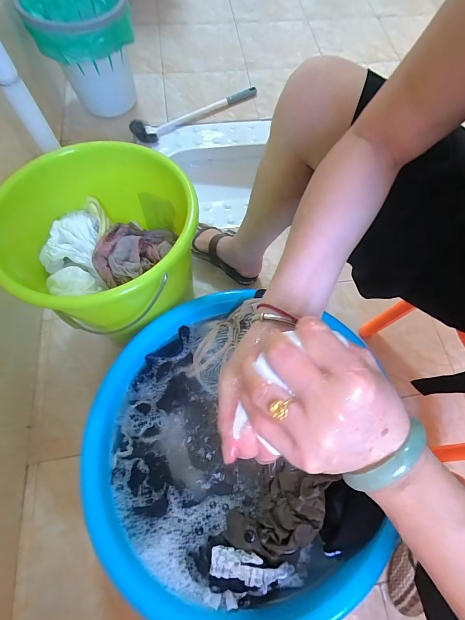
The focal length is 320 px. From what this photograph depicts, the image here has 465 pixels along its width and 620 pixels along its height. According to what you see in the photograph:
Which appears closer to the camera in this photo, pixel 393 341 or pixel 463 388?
pixel 463 388

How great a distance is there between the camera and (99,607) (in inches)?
22.13

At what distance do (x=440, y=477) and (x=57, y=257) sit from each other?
2.017 ft

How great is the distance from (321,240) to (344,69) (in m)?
0.23

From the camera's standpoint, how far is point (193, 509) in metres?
0.48

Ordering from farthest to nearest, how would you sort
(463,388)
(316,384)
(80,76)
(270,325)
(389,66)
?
(389,66)
(80,76)
(463,388)
(270,325)
(316,384)

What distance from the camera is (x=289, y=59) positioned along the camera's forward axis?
117.3 centimetres

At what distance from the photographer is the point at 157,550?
1.518ft

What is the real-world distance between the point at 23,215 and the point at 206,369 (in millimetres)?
449

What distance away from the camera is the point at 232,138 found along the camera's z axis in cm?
101.0

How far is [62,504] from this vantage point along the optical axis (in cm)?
61.7

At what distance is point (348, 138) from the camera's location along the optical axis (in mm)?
301

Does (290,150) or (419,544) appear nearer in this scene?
(419,544)

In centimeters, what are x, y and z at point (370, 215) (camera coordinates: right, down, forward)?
(14.1, -9.7, 31.1)

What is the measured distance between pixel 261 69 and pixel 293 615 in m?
1.46

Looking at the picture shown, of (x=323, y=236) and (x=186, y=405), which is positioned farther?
(x=186, y=405)

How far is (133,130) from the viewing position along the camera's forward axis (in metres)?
0.94

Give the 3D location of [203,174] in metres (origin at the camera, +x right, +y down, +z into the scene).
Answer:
(-0.091, -0.449, 1.048)

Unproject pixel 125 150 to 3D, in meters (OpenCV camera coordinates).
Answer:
(-0.184, -0.279, 0.562)

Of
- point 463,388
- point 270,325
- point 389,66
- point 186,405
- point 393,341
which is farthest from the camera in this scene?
point 389,66

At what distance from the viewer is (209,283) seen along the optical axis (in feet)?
2.60

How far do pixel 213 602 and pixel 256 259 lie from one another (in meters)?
0.58

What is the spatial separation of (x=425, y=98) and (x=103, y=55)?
0.92 metres
